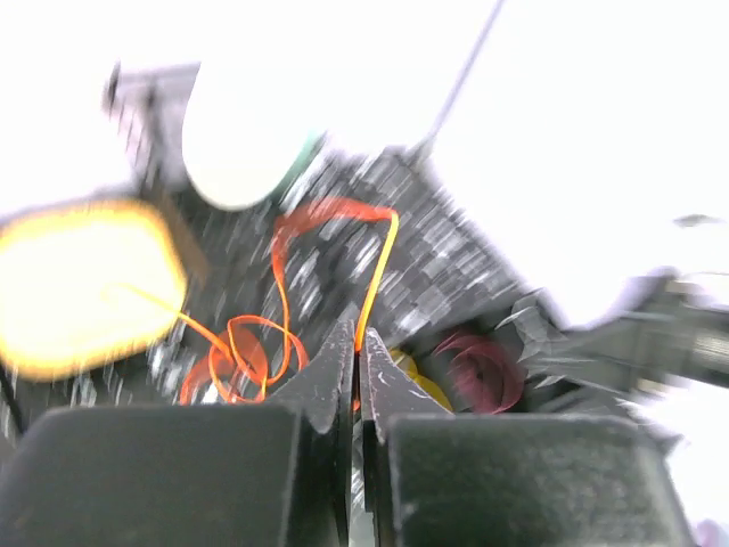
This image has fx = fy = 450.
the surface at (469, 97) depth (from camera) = 866 millimeters
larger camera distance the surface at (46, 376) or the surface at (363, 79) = the surface at (363, 79)
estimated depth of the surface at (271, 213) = 703 millimeters
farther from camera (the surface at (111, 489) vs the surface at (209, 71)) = the surface at (209, 71)
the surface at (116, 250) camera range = 547 millimeters
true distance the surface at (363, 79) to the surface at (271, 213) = 265 millimeters
